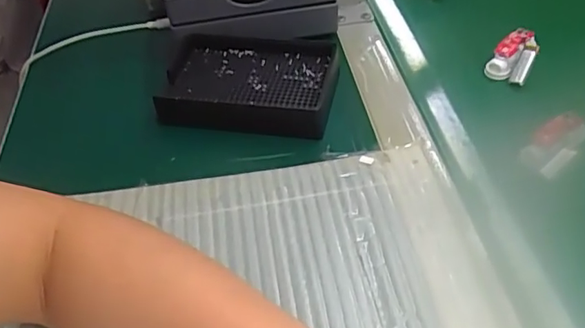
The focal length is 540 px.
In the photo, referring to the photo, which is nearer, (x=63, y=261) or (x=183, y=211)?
(x=63, y=261)

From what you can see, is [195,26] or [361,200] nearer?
[361,200]

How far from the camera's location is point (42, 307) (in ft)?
0.946

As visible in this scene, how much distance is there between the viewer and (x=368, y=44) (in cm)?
49.9

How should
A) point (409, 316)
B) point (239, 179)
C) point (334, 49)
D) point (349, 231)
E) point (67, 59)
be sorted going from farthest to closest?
point (67, 59), point (334, 49), point (239, 179), point (349, 231), point (409, 316)

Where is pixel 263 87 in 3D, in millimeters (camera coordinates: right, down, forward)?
(-24, -64, 449)

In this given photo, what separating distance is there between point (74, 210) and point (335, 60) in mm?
250

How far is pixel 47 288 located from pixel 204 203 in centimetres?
12.7

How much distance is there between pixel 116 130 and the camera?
1.805 ft

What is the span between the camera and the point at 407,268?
337mm

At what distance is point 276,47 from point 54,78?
230mm

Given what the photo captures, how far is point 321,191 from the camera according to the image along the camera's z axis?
1.257 feet

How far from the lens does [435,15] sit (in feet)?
2.251

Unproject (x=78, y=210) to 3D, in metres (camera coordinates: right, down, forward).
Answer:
(-0.118, 0.026, 0.298)

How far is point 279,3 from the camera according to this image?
47.5 centimetres

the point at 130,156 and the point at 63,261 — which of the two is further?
the point at 130,156

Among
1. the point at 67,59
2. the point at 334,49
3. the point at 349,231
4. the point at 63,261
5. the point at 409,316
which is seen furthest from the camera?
the point at 67,59

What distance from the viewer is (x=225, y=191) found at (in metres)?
0.390

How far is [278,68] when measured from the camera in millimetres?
460

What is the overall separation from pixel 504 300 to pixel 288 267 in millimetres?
130

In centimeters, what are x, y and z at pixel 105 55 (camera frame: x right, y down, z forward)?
(-17.9, -10.4, 52.0)

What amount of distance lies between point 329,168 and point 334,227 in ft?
0.173

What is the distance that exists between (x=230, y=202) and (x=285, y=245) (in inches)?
2.25
